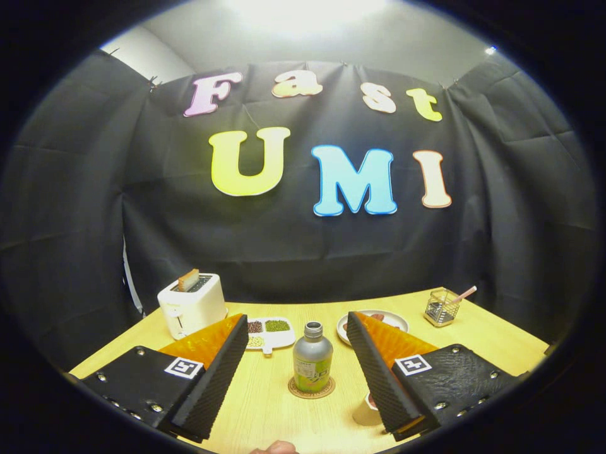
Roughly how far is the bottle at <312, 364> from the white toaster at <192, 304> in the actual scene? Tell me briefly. Roughly 29.0 centimeters.
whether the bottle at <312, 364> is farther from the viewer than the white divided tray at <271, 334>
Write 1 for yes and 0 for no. 0
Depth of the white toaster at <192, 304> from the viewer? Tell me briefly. The depth is 37.1 centimeters.
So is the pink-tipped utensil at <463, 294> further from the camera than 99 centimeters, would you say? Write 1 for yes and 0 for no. 0
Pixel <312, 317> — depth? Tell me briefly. Its depth is about 58.9 centimeters.
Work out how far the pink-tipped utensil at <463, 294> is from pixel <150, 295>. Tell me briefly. About 121.4 centimeters apart.
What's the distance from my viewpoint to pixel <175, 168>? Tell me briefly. Close to 71.2 centimeters.
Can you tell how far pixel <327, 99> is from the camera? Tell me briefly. Pixel <327, 99> sits about 76.1 centimeters away.
